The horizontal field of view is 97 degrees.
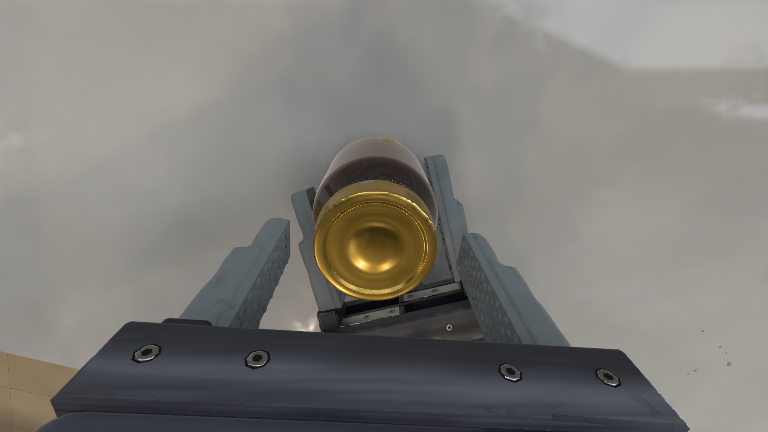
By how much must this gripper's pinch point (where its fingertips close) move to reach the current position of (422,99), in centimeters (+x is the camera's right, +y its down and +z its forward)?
(2.9, -9.1, 6.1)

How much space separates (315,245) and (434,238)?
5.4 centimetres

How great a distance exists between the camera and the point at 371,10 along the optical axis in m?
0.20

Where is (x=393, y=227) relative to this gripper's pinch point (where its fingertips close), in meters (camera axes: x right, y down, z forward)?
(0.008, -0.008, -0.010)

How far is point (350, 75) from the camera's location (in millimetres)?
218

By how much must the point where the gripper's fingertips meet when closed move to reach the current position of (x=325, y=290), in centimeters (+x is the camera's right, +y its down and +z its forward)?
(-3.1, 3.1, 4.1)

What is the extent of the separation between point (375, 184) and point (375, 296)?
0.181 ft

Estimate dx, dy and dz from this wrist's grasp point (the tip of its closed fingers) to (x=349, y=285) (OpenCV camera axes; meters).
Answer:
(-0.013, 0.020, 0.000)

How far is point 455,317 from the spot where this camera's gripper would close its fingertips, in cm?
6.8

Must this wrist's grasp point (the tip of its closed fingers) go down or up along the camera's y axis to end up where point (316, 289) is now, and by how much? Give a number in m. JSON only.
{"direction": "down", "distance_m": 0.031}

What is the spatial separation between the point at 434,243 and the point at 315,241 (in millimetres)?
54

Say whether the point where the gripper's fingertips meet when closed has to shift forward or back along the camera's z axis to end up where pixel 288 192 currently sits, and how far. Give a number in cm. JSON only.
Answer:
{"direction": "forward", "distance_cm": 8.5}

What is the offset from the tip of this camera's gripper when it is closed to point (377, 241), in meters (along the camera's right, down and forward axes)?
(0.001, -0.002, -0.009)

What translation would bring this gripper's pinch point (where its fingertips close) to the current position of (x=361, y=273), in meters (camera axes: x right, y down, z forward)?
(-0.007, 0.014, -0.001)

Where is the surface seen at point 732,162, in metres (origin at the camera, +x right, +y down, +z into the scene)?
(0.252, -0.039, 0.246)

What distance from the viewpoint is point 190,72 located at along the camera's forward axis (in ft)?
0.71

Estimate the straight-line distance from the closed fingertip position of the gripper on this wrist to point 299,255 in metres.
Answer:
0.12

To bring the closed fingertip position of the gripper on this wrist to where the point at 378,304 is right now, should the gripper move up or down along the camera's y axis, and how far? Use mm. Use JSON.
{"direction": "down", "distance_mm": 47}

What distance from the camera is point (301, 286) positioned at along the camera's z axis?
0.921ft

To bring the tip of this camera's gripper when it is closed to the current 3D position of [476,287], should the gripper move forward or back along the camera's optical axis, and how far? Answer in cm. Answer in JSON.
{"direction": "back", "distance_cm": 2.6}
